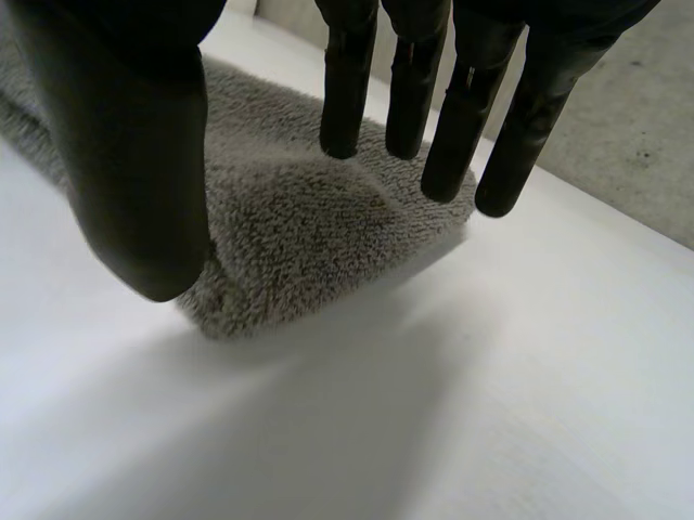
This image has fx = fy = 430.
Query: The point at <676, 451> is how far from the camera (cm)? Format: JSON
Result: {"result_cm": 18.5}
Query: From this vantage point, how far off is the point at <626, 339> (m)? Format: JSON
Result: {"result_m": 0.252}
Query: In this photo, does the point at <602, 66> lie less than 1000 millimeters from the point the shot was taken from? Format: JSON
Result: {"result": true}
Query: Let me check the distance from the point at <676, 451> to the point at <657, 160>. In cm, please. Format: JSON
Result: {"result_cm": 50.1}
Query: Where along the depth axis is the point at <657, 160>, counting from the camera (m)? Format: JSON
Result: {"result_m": 0.554}
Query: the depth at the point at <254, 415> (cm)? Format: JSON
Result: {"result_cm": 13.3}
